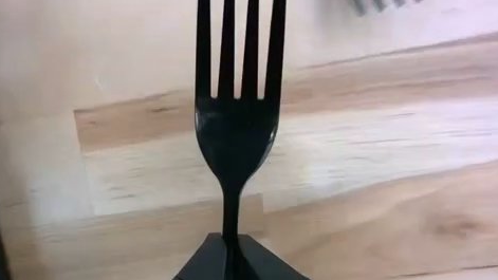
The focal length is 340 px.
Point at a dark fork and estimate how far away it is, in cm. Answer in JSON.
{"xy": [236, 122], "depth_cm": 9.9}
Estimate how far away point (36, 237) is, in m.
0.145
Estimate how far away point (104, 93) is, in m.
0.132
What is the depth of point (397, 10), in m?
0.117
